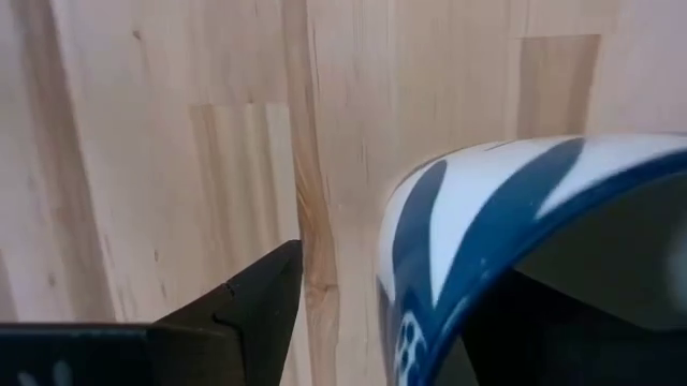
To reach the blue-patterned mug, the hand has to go right.
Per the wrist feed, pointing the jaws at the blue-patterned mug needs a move up.
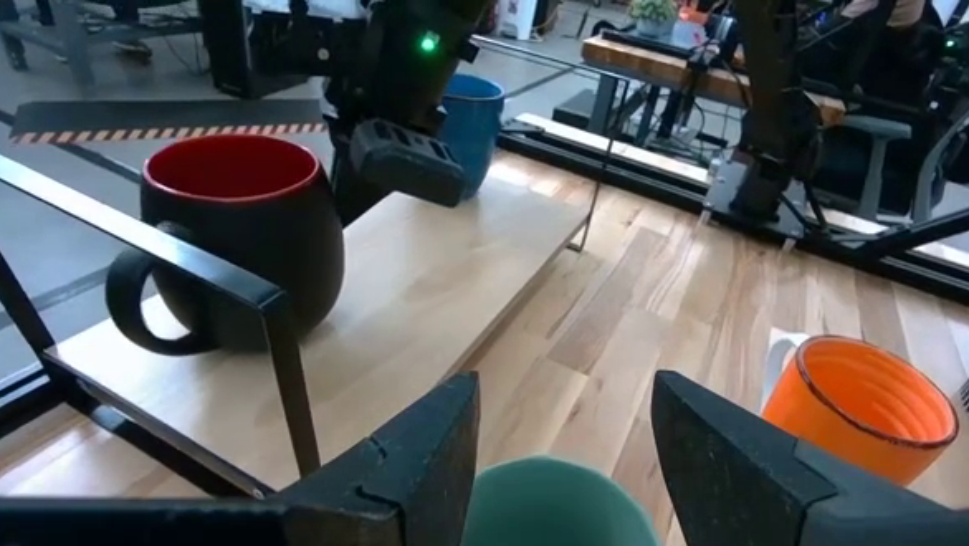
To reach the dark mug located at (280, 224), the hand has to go left.
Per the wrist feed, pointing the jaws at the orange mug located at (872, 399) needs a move down.
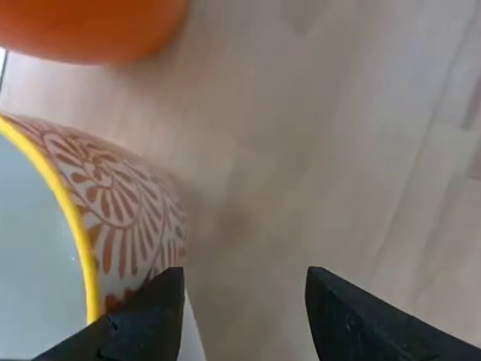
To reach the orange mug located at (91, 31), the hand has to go left.
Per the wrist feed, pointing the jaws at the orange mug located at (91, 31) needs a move up.
